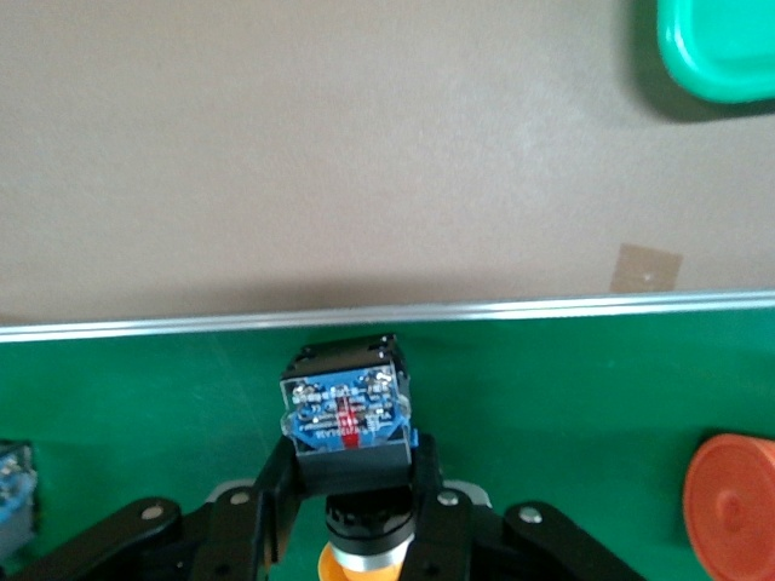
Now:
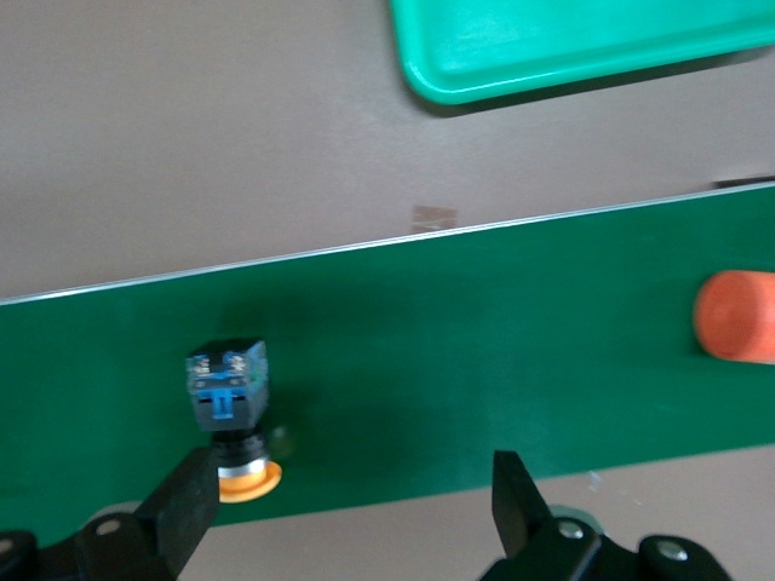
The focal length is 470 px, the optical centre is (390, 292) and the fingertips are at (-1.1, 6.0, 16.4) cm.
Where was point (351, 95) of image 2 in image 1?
[556, 79]
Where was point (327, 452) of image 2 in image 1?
out of view
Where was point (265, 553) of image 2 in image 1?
out of view
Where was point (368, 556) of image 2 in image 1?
out of view
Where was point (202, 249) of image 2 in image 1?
[318, 276]
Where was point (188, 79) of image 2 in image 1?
[329, 37]
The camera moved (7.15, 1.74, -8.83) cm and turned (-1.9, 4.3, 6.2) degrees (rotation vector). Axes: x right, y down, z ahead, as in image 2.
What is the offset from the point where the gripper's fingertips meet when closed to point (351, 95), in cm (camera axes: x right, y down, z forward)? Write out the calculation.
In image 1: (556, 79)
Lens distortion: small
Without the rotation = (556, 79) rotated by (1.9, -4.3, -6.2) degrees = (495, 50)
Disparity in x = 495 - 351 = 144 px
Pixels from centre = 495 - 390 = 105 px
Depth = (focal length * move right - pixels from centre * move ahead) / disparity = (470 * 7.15 - 105 * (-8.83)) / 144 = (3360.5 - (-927.15)) / 144 = 4287.65 / 144 = 29.8 cm
Right of the camera = (x - centre x) * depth / focal length = (351 - 390) * 29.8 / 470 = -2.5 cm
Down from the camera = (y - centre y) * depth / focal length = (95 - 292) * 29.8 / 470 = -12.5 cm
From the fingertips = (right, down, depth) - fingertips = (-2.5, -12.5, 29.8) - (-1.1, 6.0, 16.4) = (-1.4, -18.5, 13.4) cm
Between the fingers? no
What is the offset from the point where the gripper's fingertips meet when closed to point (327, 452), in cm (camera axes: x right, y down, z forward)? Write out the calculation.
In image 1: out of view, so can't triangulate
Estimated depth ≈ 26.5 cm
Right of the camera = (x - centre x) * depth / focal length = (327 - 390) * 26.5 / 470 = -3.6 cm
Down from the camera = (y - centre y) * depth / focal length = (452 - 292) * 26.5 / 470 = 9.0 cm
From the fingertips = (right, down, depth) - fingertips = (-3.6, 9.0, 26.5) - (-1.1, 6.0, 16.4) = (-2.5, 3.0, 10.1) cm
Between the fingers? no
